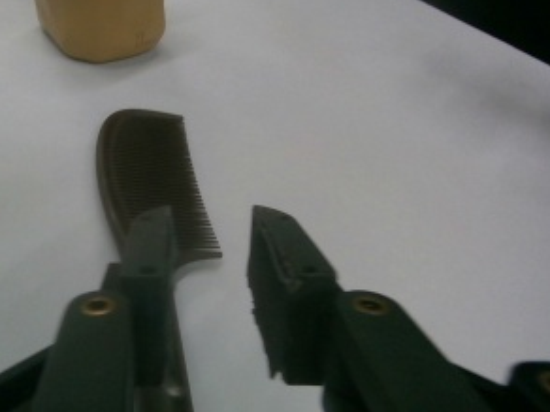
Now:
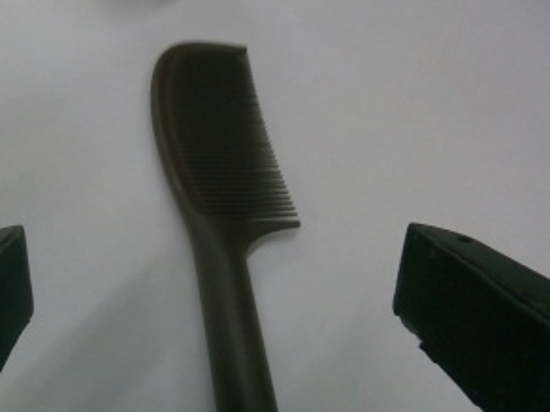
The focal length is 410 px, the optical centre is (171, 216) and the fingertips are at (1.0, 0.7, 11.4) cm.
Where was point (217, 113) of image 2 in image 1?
[154, 165]
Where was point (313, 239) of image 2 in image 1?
[235, 270]
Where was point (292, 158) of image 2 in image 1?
[219, 205]
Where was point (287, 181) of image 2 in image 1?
[212, 221]
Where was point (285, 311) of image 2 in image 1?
[208, 331]
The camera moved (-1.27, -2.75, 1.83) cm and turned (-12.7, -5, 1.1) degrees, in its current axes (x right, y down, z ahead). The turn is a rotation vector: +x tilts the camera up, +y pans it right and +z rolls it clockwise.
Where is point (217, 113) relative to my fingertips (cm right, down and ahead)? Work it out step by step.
In image 1: (154, 165)
Lens distortion: small
With the camera's turn undone = (154, 165) rotated by (12.7, 5, -1.1) degrees = (188, 68)
Parallax in y = 68 − 113 = -45 px
Pixels from centre = 68 − 216 = -148 px
Depth = (focal length × move down − pixels from centre × move ahead) / parallax = (410 × (-2.75) − (-148) × 1.83) / (-45) = (-1127.5 − (-270.84)) / (-45) = -856.66 / (-45) = 19.0 cm
Right of the camera = (x − centre x) × depth / focal length = (217 − 171) × 19.0 / 410 = 2.1 cm
Down from the camera = (y − centre y) × depth / focal length = (113 − 216) × 19.0 / 410 = -4.8 cm
From the fingertips = (right, down, depth) − fingertips = (2.1, -4.8, 19.0) − (1.0, 0.7, 11.4) = (1.1, -5.5, 7.6) cm
If I closed now, would that point be between the fingertips? no
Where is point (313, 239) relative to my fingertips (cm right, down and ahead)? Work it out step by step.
In image 1: (235, 270)
Lens distortion: small
With the camera's turn undone = (235, 270) rotated by (12.7, 5, -1.1) degrees = (272, 177)
Parallax in y = 177 − 239 = -62 px
Pixels from centre = 177 − 216 = -39 px
Depth = (focal length × move down − pixels from centre × move ahead) / parallax = (410 × (-2.75) − (-39) × 1.83) / (-62) = (-1127.5 − (-71.37)) / (-62) = -1056.13 / (-62) = 17.0 cm
Right of the camera = (x − centre x) × depth / focal length = (313 − 171) × 17.0 / 410 = 5.9 cm
Down from the camera = (y − centre y) × depth / focal length = (239 − 216) × 17.0 / 410 = 1.0 cm
From the fingertips = (right, down, depth) − fingertips = (5.9, 1.0, 17.0) − (1.0, 0.7, 11.4) = (4.9, 0.3, 5.6) cm
If I closed now, would that point be between the fingertips? no
